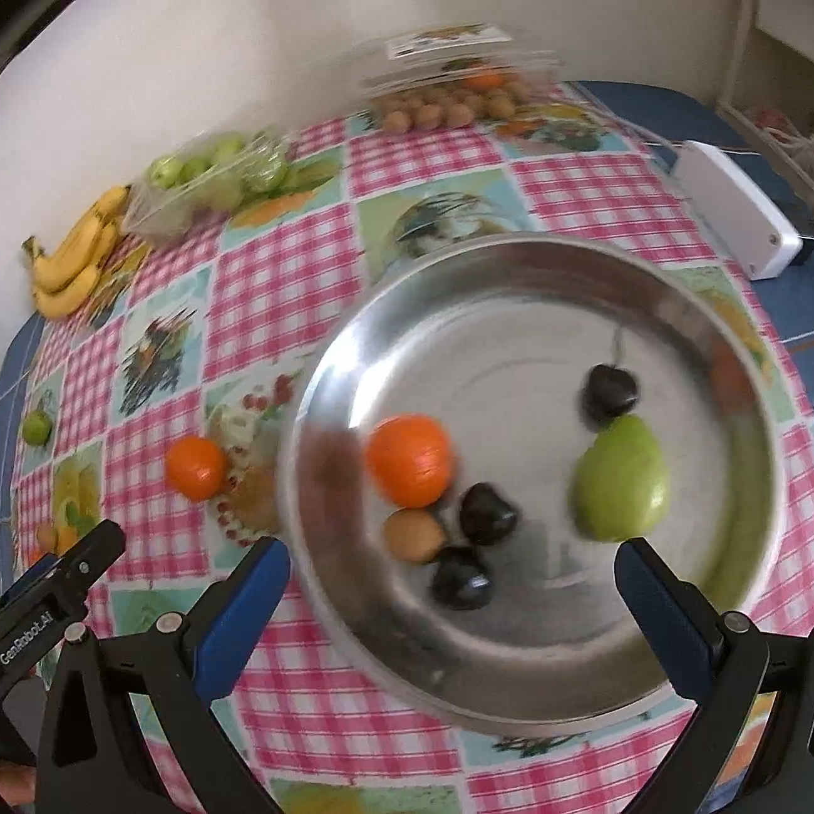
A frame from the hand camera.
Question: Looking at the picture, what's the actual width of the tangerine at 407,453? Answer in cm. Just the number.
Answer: 3.4

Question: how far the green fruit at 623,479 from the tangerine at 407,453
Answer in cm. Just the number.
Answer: 8.6

